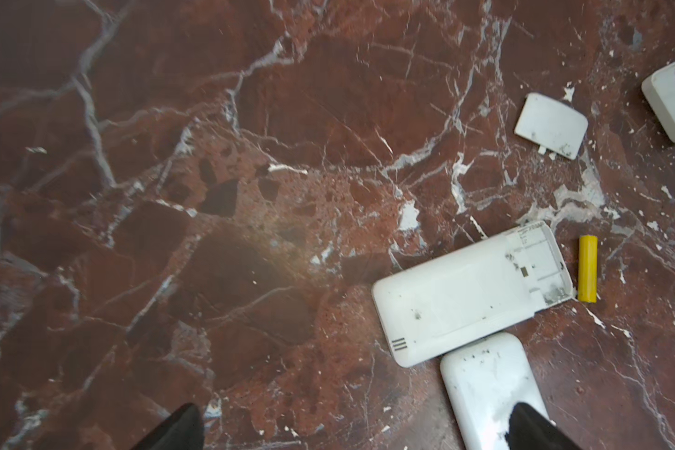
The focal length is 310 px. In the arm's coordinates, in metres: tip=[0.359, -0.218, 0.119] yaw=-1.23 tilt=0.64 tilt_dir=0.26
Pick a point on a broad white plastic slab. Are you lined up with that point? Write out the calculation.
Broad white plastic slab: at (484, 287)
Where the gripper would land if lowered vertically: (342, 358)
Gap right in the picture ≈ 0.090 m
Gap up in the picture ≈ 0.042 m
Picture right, in the arm's axes = (cos(yaw), sin(yaw)) = (cos(-1.23), sin(-1.23)) = (0.334, -0.942)
Picture up, in the arm's axes = (-sin(yaw), cos(yaw)) = (0.942, 0.334)
Move = gap right × picture right + gap up × picture up = 0.090 × (0.334, -0.942) + 0.042 × (0.942, 0.334) = (0.070, -0.071) m
Goal = tip + move = (0.359, -0.218) + (0.070, -0.071) = (0.429, -0.289) m
Distance to move = √(0.070² + (-0.071)²) = 0.100 m
Lined up (within 0.02 m)? 0.100 ≥ 0.02, so no
